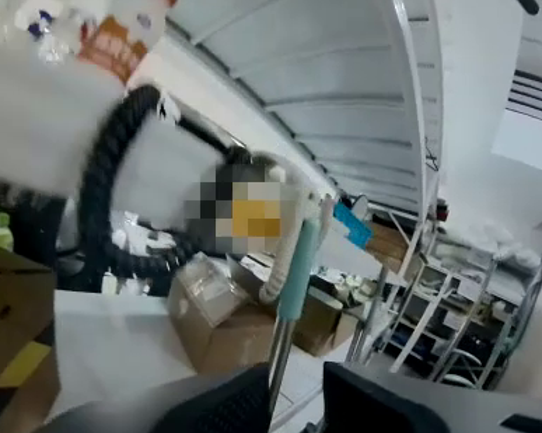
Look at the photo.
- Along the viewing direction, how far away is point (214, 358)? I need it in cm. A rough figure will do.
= 42
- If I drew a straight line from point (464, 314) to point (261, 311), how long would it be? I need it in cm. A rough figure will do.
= 268
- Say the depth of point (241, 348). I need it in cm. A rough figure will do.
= 46
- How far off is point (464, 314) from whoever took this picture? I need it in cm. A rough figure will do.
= 170
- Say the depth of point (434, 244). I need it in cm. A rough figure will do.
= 227
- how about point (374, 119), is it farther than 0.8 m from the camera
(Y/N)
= N
